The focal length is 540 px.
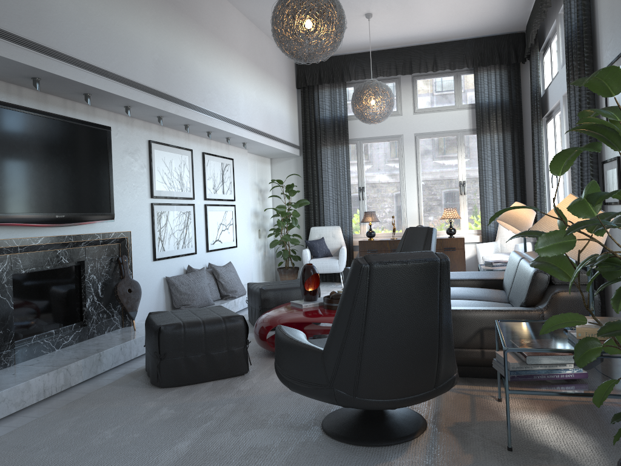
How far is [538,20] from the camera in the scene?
564cm

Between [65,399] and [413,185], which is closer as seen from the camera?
[65,399]

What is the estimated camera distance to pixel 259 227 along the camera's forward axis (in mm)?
7681

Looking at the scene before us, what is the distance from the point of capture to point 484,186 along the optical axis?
7.29 metres

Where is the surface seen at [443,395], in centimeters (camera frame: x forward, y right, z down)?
(280, 69, 96)

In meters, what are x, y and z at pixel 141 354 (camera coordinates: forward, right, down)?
(3.92, -1.23, 1.04)

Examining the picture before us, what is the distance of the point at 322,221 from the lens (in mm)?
7888

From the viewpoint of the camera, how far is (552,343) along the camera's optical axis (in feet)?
7.20

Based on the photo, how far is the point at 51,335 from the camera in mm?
3612

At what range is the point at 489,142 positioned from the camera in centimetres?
727

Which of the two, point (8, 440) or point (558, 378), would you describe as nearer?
point (558, 378)

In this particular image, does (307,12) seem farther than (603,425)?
Yes

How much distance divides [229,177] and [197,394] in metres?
3.74

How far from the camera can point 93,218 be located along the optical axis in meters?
3.88

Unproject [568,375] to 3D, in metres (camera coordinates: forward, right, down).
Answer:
(2.22, 1.07, 0.68)

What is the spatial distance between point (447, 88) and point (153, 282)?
16.1 ft

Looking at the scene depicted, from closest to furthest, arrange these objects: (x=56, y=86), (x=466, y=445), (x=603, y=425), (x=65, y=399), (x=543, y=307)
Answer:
(x=466, y=445), (x=603, y=425), (x=543, y=307), (x=65, y=399), (x=56, y=86)

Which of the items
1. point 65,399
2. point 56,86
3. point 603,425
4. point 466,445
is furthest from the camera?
point 56,86

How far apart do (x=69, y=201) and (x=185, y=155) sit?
1.89 m

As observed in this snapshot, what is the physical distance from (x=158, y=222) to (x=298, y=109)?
3757 millimetres

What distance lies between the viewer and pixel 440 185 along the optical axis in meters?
7.57

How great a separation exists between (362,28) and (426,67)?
1190 mm

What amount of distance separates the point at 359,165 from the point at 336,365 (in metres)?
5.95
